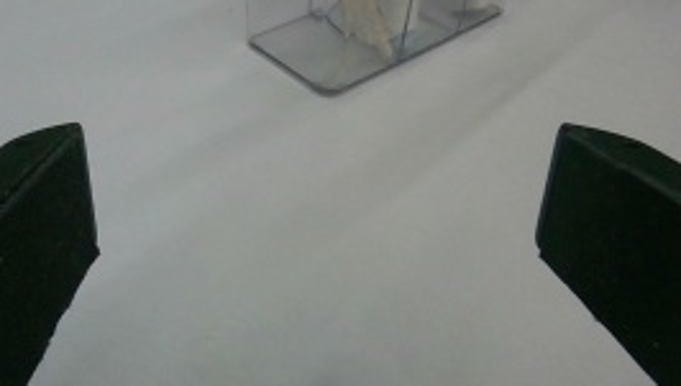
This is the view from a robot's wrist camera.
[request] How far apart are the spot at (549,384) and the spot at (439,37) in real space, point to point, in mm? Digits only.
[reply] 166
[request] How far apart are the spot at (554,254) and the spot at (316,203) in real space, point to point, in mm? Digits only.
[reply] 97
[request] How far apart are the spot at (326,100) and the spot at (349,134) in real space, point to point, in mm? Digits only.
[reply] 23
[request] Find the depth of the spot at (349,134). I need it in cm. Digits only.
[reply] 21.7
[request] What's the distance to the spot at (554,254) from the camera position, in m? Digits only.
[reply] 0.104
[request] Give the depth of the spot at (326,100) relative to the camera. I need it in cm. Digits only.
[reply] 23.1
